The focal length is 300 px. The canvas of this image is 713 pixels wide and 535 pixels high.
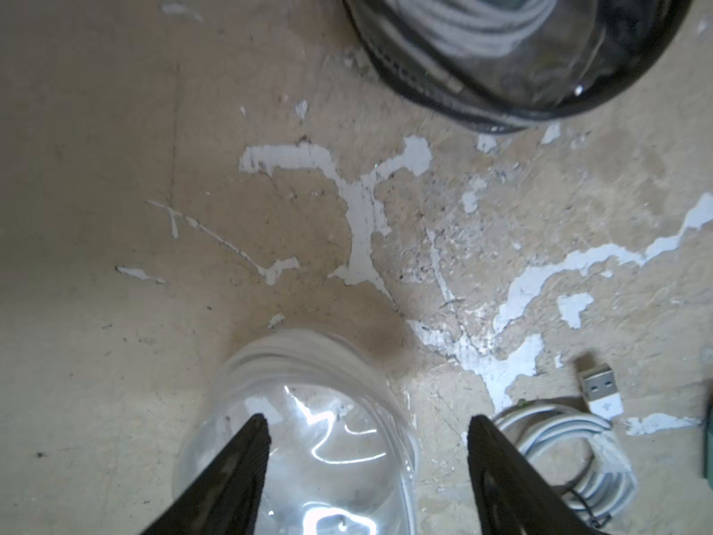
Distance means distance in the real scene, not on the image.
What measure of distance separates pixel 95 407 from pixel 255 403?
6.8cm

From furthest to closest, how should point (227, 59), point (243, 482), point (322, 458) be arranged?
point (322, 458) → point (227, 59) → point (243, 482)

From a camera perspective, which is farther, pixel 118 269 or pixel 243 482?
pixel 118 269

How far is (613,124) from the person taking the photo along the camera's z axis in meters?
0.113

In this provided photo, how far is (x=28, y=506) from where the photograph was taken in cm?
14.0

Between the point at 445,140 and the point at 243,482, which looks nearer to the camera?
the point at 243,482

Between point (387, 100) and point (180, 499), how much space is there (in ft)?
0.402

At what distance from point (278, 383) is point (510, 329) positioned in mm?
100

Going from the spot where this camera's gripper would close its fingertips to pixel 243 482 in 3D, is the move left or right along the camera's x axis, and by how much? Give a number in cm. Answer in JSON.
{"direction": "left", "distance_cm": 3.3}

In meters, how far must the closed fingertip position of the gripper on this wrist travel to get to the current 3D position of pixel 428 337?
0.047

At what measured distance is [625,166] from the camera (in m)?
0.116

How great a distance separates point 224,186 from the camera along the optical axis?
0.115m

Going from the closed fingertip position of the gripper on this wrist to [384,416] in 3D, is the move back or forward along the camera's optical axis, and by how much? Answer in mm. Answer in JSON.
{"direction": "forward", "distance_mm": 27}

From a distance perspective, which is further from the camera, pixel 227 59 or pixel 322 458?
pixel 322 458

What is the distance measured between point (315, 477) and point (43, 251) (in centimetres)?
13.8

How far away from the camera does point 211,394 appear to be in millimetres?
130

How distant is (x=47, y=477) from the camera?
0.138 m

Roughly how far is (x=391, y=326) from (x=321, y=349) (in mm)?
30

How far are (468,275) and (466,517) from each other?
116 mm

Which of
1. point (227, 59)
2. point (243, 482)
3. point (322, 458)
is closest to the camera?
point (243, 482)

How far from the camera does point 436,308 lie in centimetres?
12.6

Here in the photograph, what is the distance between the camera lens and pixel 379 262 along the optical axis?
0.121m

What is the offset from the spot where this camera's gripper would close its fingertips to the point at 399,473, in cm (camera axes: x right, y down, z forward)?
(1.4, 3.2, 3.1)

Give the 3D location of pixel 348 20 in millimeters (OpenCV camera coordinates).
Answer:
(-3, -81, 104)

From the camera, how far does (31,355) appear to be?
0.126m

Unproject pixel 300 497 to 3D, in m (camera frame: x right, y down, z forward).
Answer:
(-0.025, 0.096, 0.136)

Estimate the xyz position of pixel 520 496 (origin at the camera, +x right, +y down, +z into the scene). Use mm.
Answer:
(36, 47, 65)
